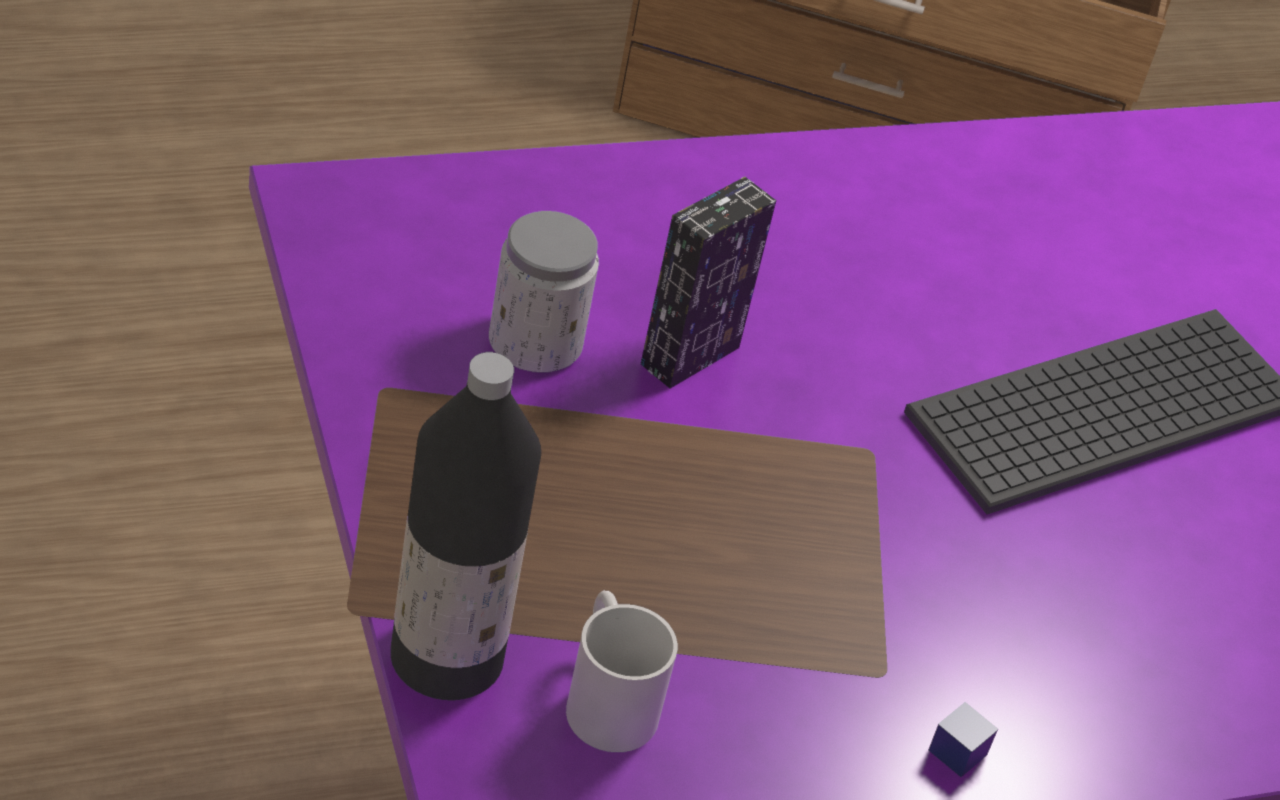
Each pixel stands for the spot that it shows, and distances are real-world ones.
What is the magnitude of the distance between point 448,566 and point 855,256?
69.1 centimetres

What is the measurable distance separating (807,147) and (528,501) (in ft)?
2.56

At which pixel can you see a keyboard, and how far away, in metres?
(1098, 410), 2.172 metres

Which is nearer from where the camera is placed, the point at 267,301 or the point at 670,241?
the point at 670,241

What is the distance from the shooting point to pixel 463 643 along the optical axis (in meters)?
1.80

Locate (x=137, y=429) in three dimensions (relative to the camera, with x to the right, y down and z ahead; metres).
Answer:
(-0.670, 0.039, 3.263)

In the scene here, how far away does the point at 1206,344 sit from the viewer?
225.7cm

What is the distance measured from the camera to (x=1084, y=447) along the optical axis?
2.13 m

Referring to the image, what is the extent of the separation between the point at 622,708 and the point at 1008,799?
1.019ft

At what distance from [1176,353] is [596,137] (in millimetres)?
1745

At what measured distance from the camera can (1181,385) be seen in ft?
7.26

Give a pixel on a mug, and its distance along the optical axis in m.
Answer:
[613,697], 1.797 m

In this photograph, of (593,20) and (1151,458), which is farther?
(593,20)

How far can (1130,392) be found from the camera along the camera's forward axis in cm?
219.5

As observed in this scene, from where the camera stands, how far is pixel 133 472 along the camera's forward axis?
320.8 centimetres

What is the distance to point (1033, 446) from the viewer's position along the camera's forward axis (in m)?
2.12

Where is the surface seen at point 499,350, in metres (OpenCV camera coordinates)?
(-0.121, -0.043, 2.112)

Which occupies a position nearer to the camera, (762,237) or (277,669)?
(762,237)

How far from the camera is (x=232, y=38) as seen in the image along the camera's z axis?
12.748 feet
